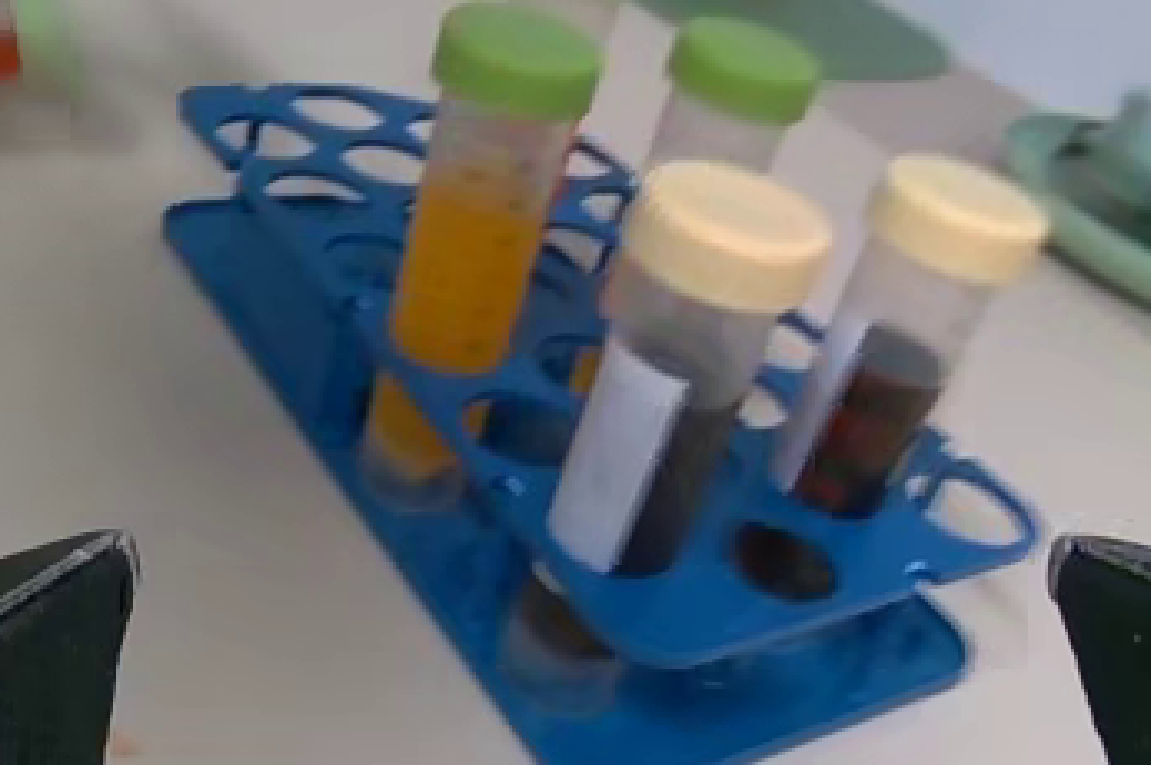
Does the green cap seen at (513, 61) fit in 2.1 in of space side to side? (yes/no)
Yes.
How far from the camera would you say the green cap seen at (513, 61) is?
26.4 cm.
